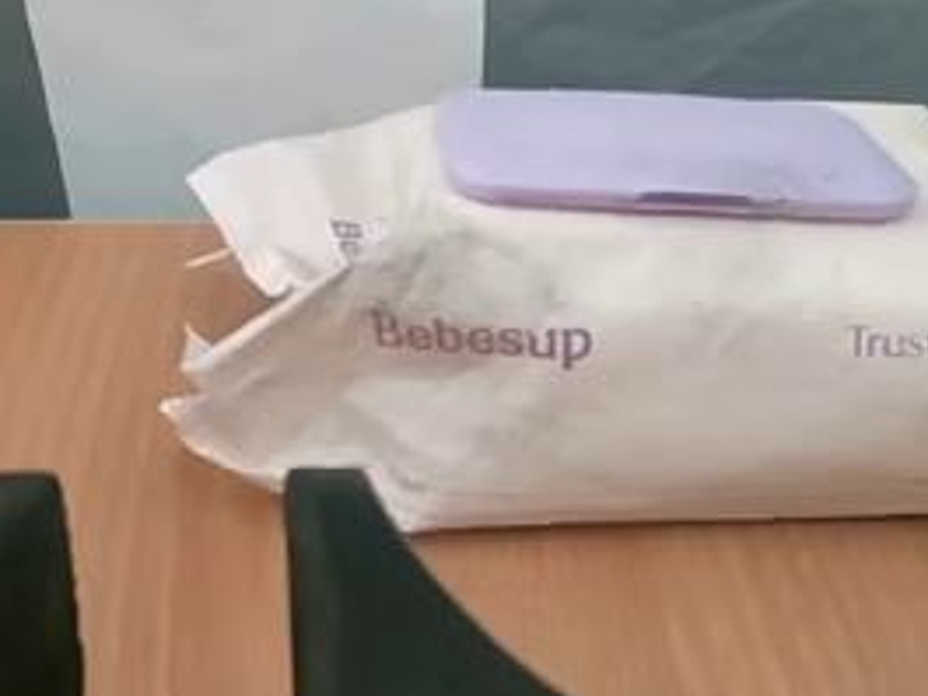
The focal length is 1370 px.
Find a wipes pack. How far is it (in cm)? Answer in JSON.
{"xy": [677, 386], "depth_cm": 29.7}
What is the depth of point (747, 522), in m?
0.331
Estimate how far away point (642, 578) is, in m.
0.316
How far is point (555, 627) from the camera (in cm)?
30.4
